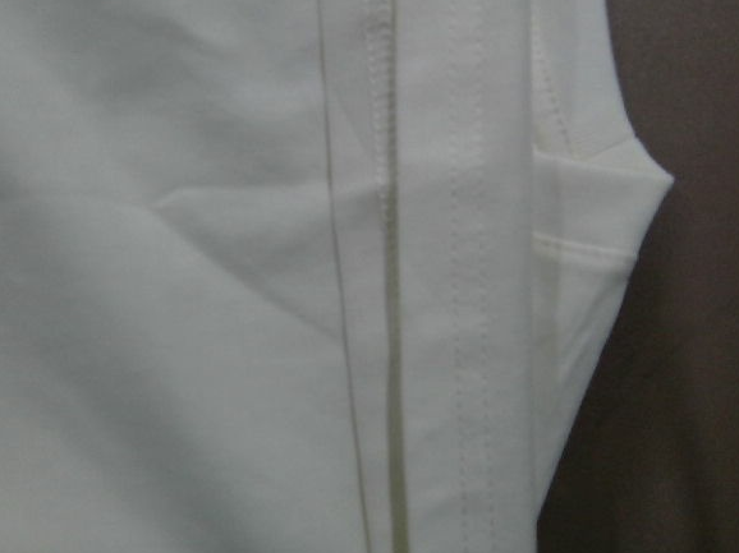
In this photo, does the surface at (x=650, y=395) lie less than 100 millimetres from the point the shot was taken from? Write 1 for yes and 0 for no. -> 0
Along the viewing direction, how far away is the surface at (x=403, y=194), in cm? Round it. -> The depth is 15 centimetres.
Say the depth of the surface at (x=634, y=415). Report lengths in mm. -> Close to 154 millimetres.
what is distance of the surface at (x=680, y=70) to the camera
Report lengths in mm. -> The camera is 155 millimetres from the surface at (x=680, y=70).
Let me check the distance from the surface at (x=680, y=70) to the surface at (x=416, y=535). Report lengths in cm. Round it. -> It's about 14 centimetres.
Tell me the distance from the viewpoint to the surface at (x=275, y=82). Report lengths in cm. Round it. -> 15 centimetres, roughly.
